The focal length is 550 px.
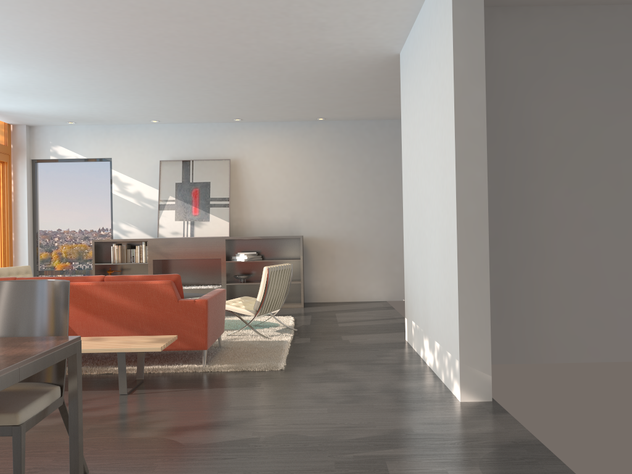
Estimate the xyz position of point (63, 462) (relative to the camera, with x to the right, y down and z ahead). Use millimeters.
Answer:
(-1319, 1205, 2863)

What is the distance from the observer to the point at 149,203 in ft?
31.1

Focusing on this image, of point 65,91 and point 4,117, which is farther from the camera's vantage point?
point 4,117

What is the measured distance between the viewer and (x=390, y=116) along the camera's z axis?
9234 mm

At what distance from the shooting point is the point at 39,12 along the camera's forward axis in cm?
475

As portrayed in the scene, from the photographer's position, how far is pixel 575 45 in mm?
4824

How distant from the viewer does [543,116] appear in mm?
4819

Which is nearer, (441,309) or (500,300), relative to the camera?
(441,309)

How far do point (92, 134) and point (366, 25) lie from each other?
6.13 metres

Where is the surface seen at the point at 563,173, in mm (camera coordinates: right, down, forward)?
(2176, -520, 4818)

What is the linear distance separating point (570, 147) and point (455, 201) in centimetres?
172

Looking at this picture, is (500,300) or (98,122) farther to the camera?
(98,122)

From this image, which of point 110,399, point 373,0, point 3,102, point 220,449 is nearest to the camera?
point 220,449

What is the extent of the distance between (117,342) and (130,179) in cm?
577

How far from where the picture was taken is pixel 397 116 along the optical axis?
924cm

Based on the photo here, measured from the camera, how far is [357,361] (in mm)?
5000

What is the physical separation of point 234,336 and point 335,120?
15.5ft

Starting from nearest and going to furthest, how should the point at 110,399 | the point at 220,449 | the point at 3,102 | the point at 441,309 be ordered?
the point at 220,449
the point at 110,399
the point at 441,309
the point at 3,102

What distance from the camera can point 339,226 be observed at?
950 cm

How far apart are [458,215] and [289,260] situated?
208 inches

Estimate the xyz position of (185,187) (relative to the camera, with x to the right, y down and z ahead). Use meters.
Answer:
(-2.21, -0.75, 9.27)

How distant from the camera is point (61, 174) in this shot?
9562 mm

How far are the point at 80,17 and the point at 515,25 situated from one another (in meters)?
3.86
